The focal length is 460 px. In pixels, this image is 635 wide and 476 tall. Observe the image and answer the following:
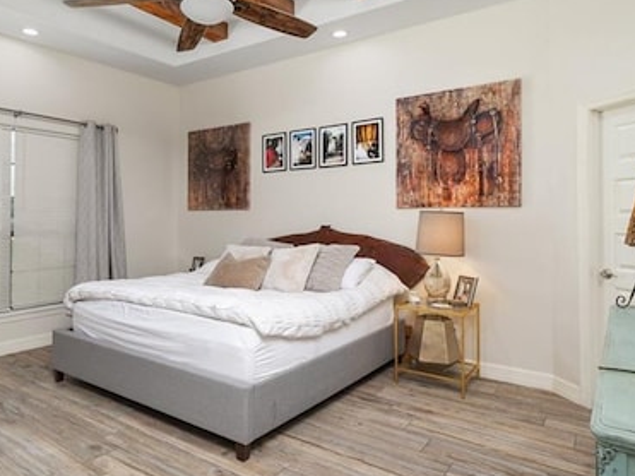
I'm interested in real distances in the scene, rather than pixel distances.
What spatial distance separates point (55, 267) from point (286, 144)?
264 cm

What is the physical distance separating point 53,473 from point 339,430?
1.53 m

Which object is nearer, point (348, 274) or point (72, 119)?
point (348, 274)

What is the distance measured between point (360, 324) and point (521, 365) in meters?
1.26

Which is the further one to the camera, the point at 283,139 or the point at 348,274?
the point at 283,139

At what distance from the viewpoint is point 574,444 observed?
2.73 m

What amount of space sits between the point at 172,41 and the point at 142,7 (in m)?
0.87

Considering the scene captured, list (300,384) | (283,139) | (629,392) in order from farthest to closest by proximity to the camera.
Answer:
1. (283,139)
2. (300,384)
3. (629,392)

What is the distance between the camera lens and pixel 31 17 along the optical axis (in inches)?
136

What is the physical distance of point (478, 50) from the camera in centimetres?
372

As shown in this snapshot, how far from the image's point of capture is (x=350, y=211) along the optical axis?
434 centimetres

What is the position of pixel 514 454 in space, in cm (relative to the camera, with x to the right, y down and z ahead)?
(99, 111, 259)

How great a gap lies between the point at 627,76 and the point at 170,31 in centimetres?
385

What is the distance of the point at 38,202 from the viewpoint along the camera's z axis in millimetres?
4131

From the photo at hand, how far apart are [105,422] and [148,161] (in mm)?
3296

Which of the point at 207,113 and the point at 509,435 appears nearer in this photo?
the point at 509,435

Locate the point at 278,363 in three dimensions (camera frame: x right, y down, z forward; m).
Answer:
(-0.24, 0.70, 2.59)

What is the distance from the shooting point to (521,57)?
358 centimetres

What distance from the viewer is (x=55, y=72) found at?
13.8ft

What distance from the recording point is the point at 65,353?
317 centimetres

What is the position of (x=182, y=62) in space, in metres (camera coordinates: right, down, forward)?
(-1.47, -1.89, 4.69)

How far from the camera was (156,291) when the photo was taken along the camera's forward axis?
9.44 feet

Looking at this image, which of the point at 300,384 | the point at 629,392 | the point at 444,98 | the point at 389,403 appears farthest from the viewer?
the point at 444,98
